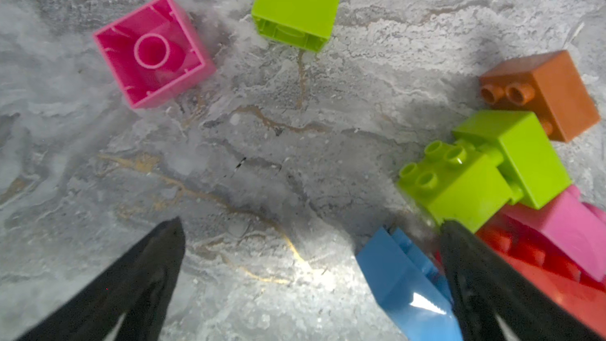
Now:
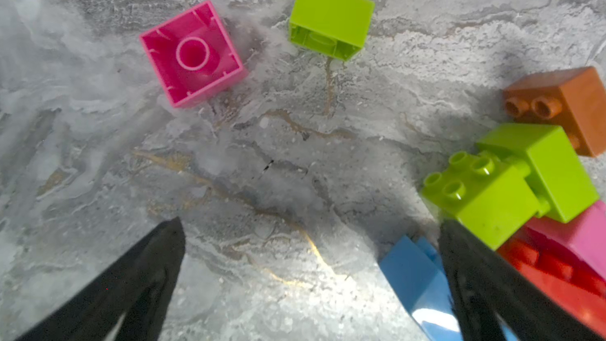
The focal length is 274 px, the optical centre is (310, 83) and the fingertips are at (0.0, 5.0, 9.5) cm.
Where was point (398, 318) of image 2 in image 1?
[376, 309]
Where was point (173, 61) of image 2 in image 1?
[132, 59]
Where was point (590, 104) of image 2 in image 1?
[562, 88]
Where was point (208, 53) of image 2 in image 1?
[168, 50]
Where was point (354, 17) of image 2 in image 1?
[320, 7]
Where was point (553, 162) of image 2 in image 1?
[525, 149]
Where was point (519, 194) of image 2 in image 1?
[491, 183]
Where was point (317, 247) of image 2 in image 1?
[293, 243]
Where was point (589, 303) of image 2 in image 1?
[561, 287]
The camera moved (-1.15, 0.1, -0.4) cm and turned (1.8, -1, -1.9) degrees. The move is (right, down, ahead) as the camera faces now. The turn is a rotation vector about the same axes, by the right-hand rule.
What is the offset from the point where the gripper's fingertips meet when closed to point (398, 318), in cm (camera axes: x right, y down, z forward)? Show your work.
Match in image 1: (376, 309)
Lens distortion: small
Without the rotation = (376, 309) rotated by (-1.8, 1, 1.9) degrees = (375, 327)
Parallax in x = 375 - 398 = -23 px
Pixels from centre = 375 - 310 = 65 px
Depth = (focal length * move right - pixels from centre * move ahead) / parallax = (274 * (-1.15) - 65 * (-0.4)) / (-23) = (-315.1 - (-26)) / (-23) = -289.1 / (-23) = 12.6 cm
Right of the camera ~ 4.1 cm
Down from the camera ~ 10.2 cm
Offset = (right, down, depth) - fingertips = (4.1, 10.2, 12.6) - (0.0, 5.0, 9.5) = (4.1, 5.2, 3.1) cm
Would closing now pinch that exact spot? no
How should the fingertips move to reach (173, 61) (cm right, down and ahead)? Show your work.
Match in image 1: (132, 59)
Lens distortion: small
Without the rotation = (132, 59) rotated by (-1.8, 1, 1.9) degrees = (140, 62)
Parallax in x = 140 - 173 = -33 px
Pixels from centre = 140 - 310 = -170 px
Depth = (focal length * move right - pixels from centre * move ahead) / parallax = (274 * (-1.15) - (-170) * (-0.4)) / (-33) = (-315.1 - 68) / (-33) = -383.1 / (-33) = 11.6 cm
Right of the camera = (x - centre x) * depth / focal length = (173 - 310) * 11.6 / 274 = -5.8 cm
Down from the camera = (y - centre y) * depth / focal length = (61 - 83) * 11.6 / 274 = -0.9 cm
Offset = (right, down, depth) - fingertips = (-5.8, -0.9, 11.6) - (0.0, 5.0, 9.5) = (-5.8, -5.9, 2.1) cm
Would closing now pinch that exact spot? no
